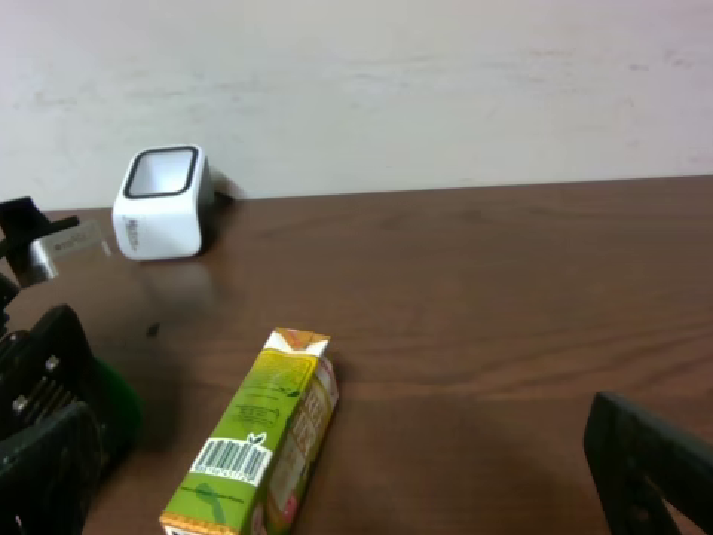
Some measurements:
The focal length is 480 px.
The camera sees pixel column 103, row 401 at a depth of 9.4 inches.
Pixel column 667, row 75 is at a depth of 21.1 inches.
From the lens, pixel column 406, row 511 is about 9.9 inches away.
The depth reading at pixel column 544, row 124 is 22.2 inches.
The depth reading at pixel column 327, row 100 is 21.9 inches.
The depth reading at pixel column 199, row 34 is 20.6 inches.
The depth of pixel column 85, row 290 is 18.0 inches.
